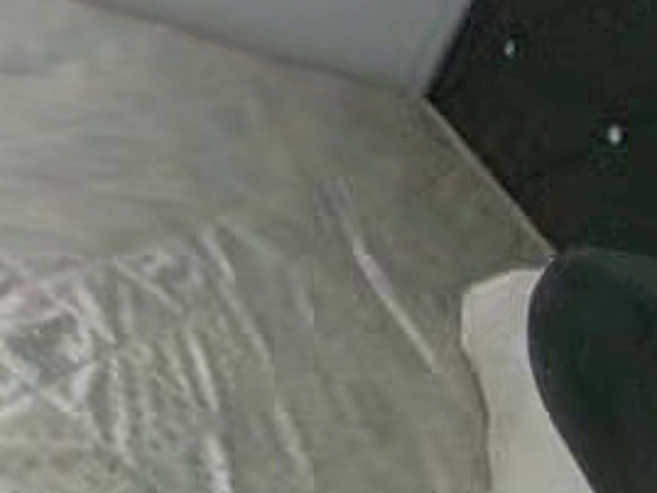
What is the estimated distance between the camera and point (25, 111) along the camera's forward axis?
3.231 feet

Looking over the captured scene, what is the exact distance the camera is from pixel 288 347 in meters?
0.849

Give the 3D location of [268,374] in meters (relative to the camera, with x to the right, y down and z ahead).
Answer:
(-0.048, 0.101, 0.805)

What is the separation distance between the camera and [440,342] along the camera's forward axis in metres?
0.973

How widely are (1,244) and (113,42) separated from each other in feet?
1.723

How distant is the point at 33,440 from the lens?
624 mm

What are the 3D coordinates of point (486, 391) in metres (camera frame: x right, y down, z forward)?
(0.132, 0.122, 0.893)

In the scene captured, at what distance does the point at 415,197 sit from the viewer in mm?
1237

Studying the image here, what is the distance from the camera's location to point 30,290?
2.466ft

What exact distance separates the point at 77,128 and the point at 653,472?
96.8 centimetres

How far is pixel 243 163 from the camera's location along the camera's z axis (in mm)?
1111

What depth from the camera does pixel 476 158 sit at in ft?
4.704

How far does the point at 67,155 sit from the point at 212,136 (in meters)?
0.227

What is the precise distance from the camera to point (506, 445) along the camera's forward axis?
785 mm

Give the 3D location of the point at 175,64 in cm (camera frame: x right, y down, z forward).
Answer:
(-19.6, -23.5, 127.4)
